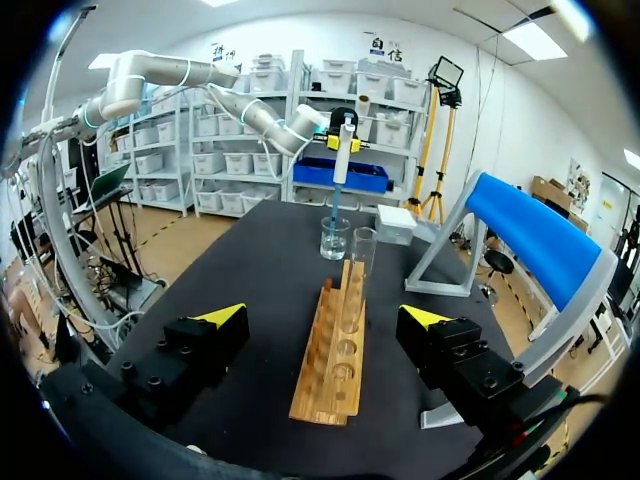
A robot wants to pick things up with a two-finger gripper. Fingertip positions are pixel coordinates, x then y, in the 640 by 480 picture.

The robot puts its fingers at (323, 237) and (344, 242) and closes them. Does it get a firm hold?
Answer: No

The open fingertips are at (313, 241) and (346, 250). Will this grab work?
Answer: No

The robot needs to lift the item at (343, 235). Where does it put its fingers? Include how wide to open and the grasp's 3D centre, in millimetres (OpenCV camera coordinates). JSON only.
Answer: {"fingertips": [[318, 236], [349, 243]], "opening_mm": 74, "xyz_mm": [21, 13, 472]}

